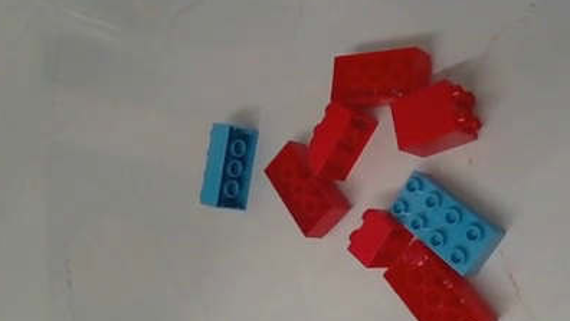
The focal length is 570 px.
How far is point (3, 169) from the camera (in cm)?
71.3
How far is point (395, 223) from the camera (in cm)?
34.0
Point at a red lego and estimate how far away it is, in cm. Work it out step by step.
Pixel: (317, 205)
Edge pixels: (280, 150), (331, 227)
Apparent size = √((331 - 280)² + (227 - 150)²) = 92 px
True size ≈ 6.6 cm
Depth = focal length · true size / apparent size = 570 · 6.6 / 92 = 40.9 cm
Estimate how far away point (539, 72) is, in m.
0.32
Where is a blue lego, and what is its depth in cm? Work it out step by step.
Pixel: (439, 219)
Edge pixels: (399, 193), (488, 257)
Apparent size = √((488 - 399)² + (257 - 193)²) = 110 px
True size ≈ 6.5 cm
Depth = focal length · true size / apparent size = 570 · 6.5 / 110 = 33.7 cm
